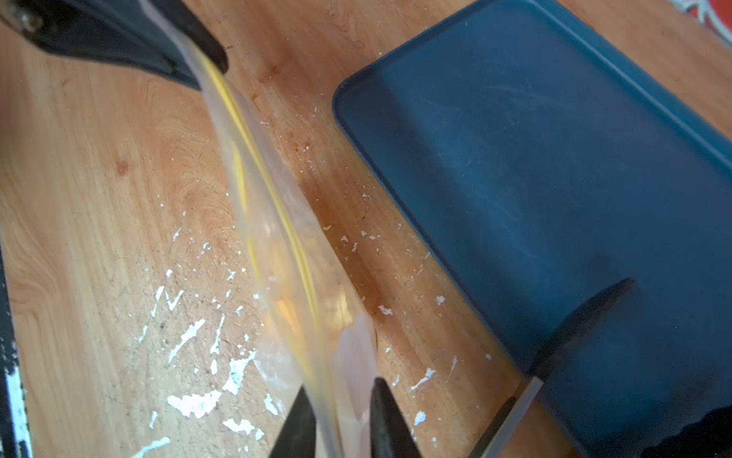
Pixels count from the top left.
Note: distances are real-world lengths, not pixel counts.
1. Kindly provide the distance between the spot at [634, 16] and the spot at [560, 288].
Straight line: 31.3 cm.
2. Give the 3D distance separating the spot at [403, 212] and the spot at [108, 315].
Just about 25.3 cm.
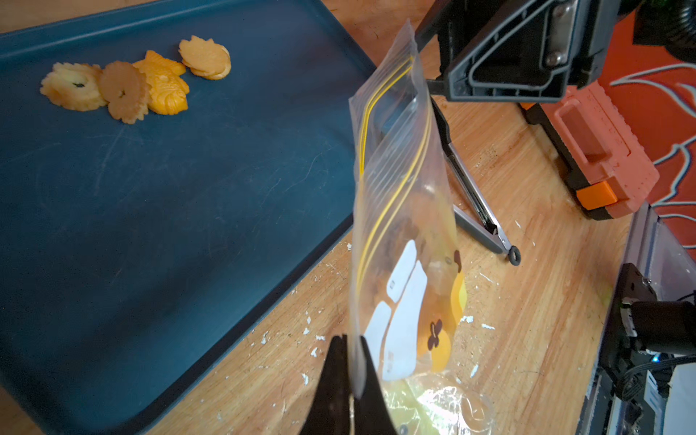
3. Kindly provide the distance between the spot at [534, 180] and the spot at [593, 206].
Straight line: 10.7 cm.
4. Give the 3D distance separating the spot at [146, 95] and the spot at [150, 118].
Just about 2.5 cm.
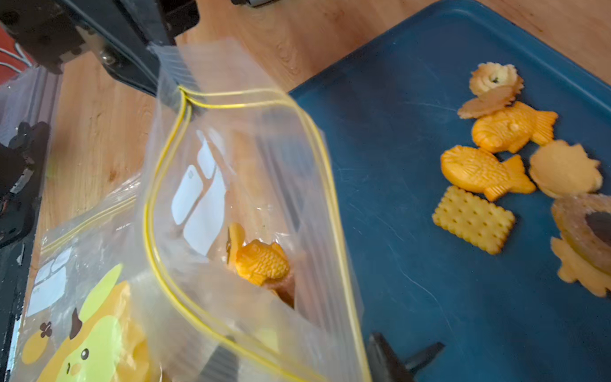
5. Kindly provide the distance between the spot at [444, 254] and the spot at [595, 101].
Straight line: 17.1 cm.
6. Give the 3D distance separating the spot at [315, 75] and the spot at [609, 122].
Just about 26.8 cm.
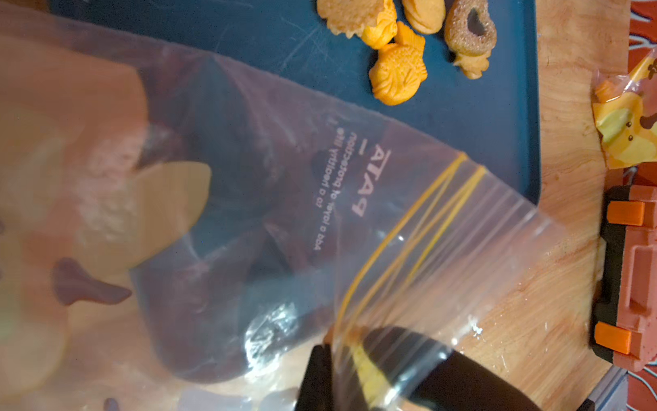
7. Kindly provide the distance between the spot at [504, 76] and the spot at [626, 266].
Straight line: 38.3 cm.
8. Give the 3D distance separating the spot at [570, 9] and the spot at [597, 216].
Just about 29.8 cm.
